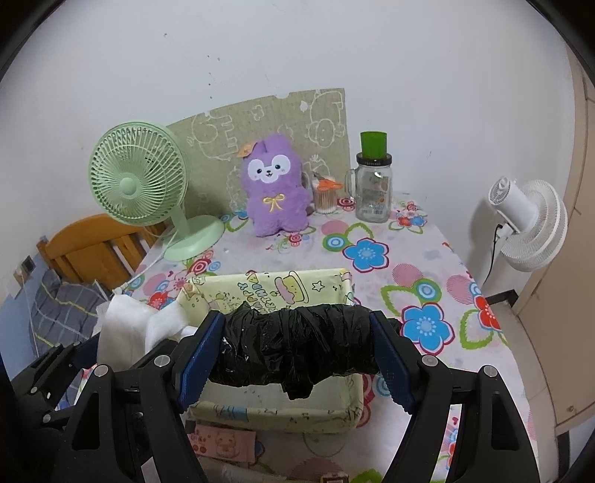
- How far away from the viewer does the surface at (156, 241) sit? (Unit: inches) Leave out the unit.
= 22.2
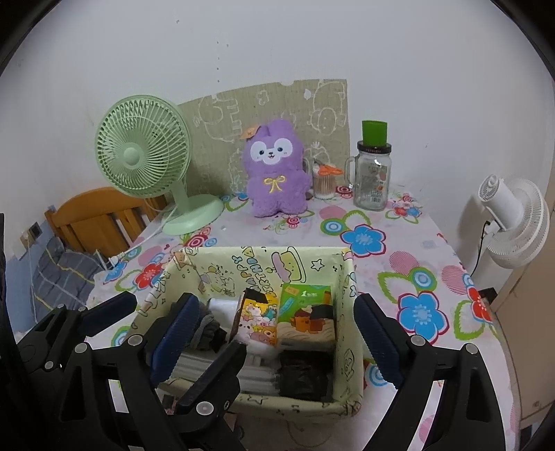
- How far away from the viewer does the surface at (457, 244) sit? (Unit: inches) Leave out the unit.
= 23.7
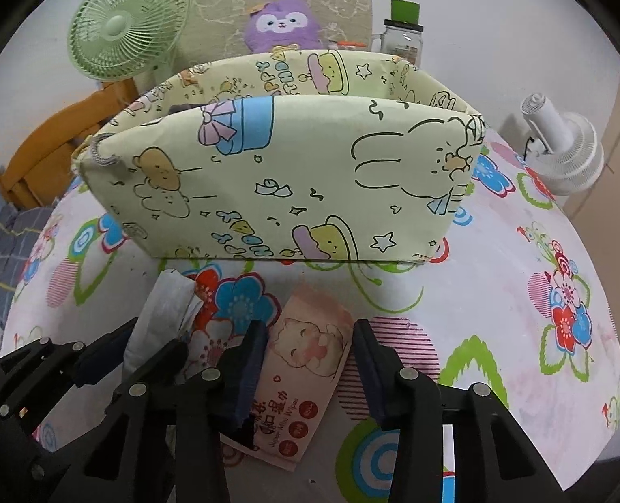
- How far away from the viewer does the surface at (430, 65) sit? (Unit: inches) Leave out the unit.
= 16.5
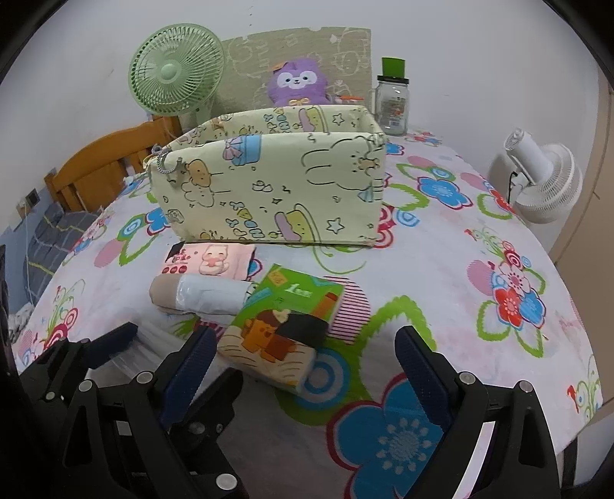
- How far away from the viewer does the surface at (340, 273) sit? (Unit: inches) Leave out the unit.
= 7.2
